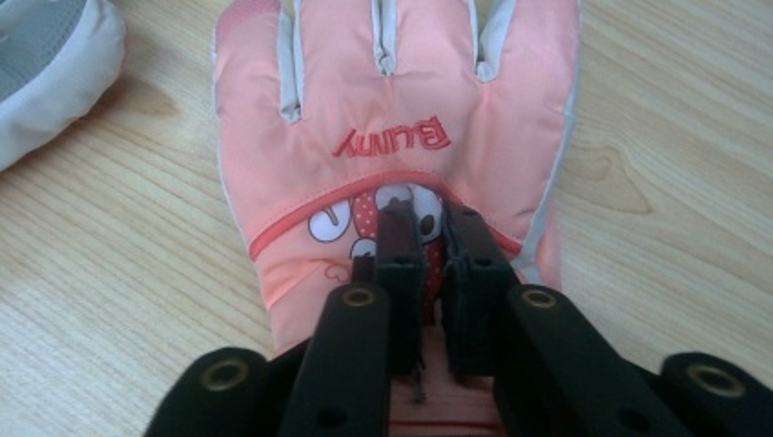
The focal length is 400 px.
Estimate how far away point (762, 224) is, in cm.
14.8
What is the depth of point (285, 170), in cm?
9.4
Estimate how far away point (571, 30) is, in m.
0.114
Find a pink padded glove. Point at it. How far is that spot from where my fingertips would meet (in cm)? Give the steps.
Where the fingertips would meet: at (417, 241), depth ≈ 11.2 cm
Pink padded glove: at (385, 104), depth ≈ 9.7 cm
Forward = object depth - fingertip depth = 9.7 - 11.2 = -1.5 cm
Right of the fingertips ≈ -0.9 cm
Down from the fingertips ≈ -3.4 cm
Straight-line distance = sqrt(forward^2 + right^2 + down^2) = sqrt((-1.5)^2 + (-0.9)^2 + (-3.4)^2) = 3.8 cm
